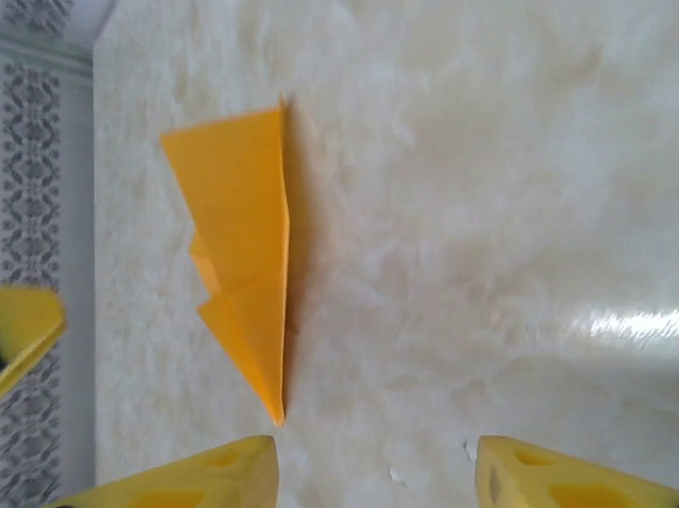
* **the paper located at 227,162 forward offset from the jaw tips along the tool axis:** 8 in
